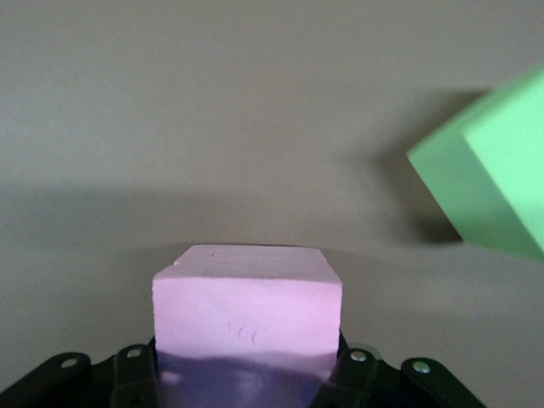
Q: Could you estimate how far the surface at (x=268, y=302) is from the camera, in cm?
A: 10.5 cm
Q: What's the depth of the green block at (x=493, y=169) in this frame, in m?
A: 0.117 m
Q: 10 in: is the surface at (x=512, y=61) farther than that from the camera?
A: no
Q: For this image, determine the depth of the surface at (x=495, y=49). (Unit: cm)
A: 17.1 cm
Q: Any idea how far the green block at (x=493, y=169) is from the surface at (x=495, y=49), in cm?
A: 9.5 cm
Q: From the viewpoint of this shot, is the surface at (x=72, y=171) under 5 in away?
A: no
